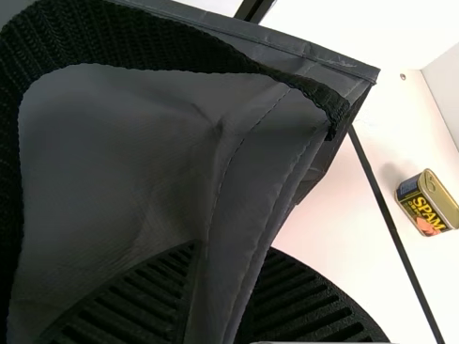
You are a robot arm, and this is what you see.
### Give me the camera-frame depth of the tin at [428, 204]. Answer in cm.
52.5 cm.

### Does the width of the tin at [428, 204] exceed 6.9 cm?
Yes.

